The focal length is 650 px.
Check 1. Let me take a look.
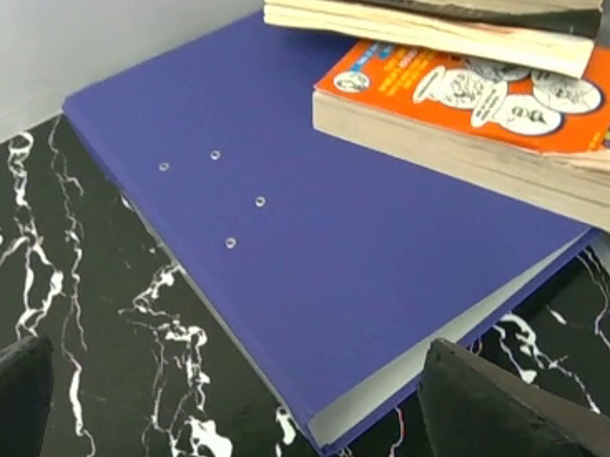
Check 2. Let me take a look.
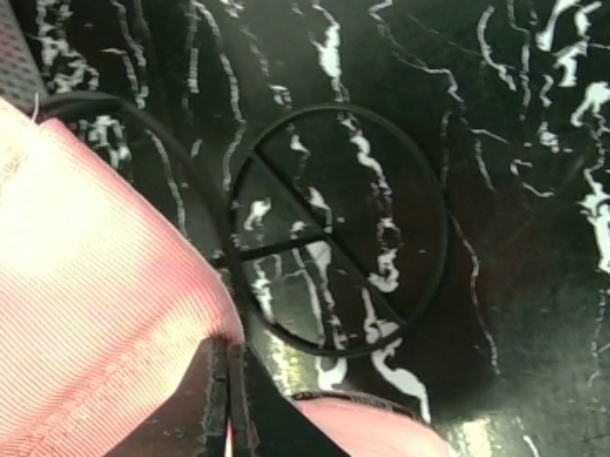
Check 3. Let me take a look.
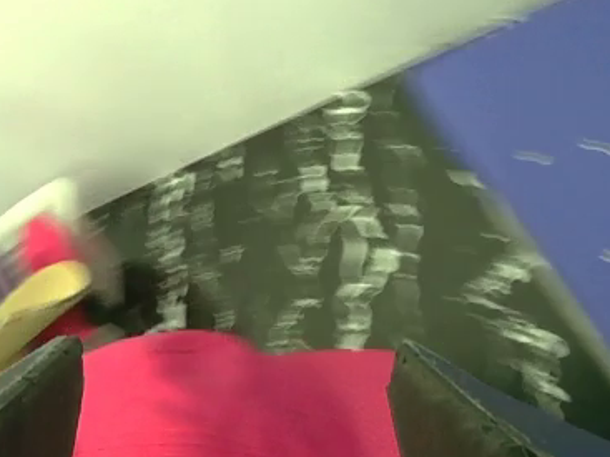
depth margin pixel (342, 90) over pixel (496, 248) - 0.15 m
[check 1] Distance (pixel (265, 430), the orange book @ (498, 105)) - 0.24 m
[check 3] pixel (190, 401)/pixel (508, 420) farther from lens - pixel (190, 401)
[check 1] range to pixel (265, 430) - 0.39 m
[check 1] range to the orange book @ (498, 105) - 0.40 m
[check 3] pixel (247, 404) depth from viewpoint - 0.28 m
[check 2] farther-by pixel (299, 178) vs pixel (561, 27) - 0.08 m
